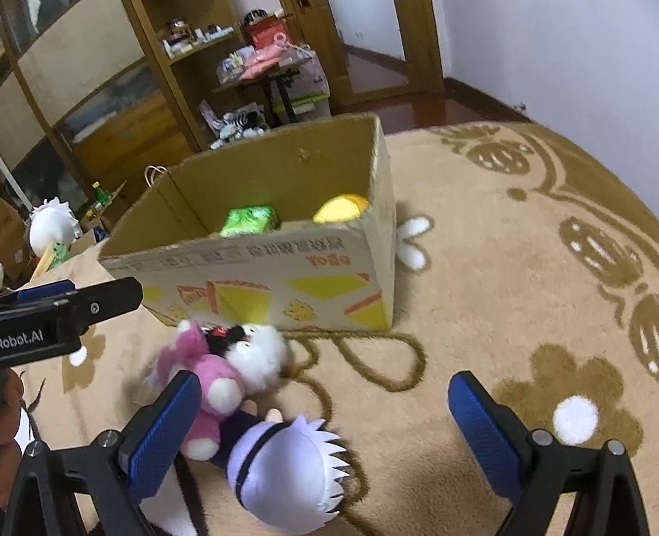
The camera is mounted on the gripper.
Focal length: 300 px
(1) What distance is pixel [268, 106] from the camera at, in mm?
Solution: approximately 1407 millimeters
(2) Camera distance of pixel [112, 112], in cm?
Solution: approximately 106.7 centimeters
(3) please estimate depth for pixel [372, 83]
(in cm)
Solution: approximately 177.5 centimeters
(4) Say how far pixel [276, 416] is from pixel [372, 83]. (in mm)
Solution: approximately 2114 millimeters
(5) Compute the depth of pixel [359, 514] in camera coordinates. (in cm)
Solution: approximately 14.2 centimeters
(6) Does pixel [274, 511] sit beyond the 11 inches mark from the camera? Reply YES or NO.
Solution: NO
